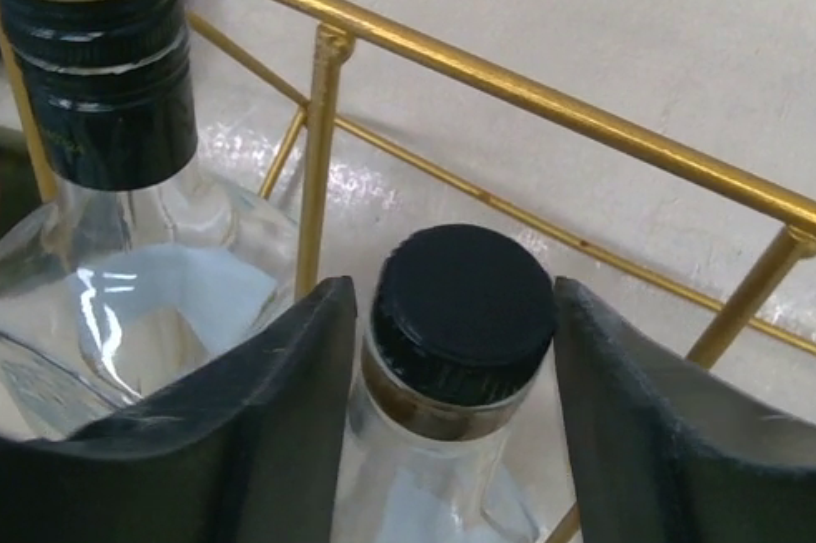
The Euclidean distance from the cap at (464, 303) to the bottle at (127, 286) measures 3.4 in.
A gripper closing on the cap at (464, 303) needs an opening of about 1.1 in.
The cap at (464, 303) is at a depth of 4.3 in.
